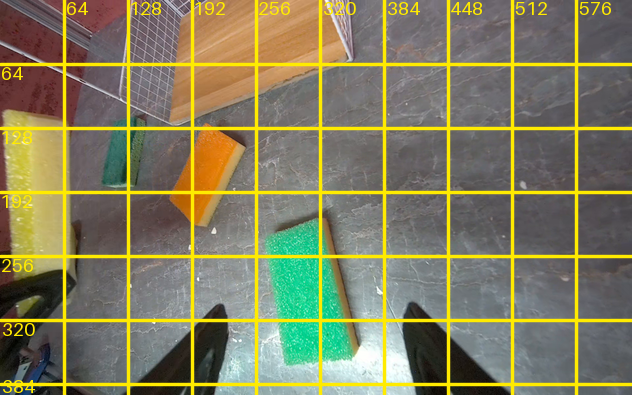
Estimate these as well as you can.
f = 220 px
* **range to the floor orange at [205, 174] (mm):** 291
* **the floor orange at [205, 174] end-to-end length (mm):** 115
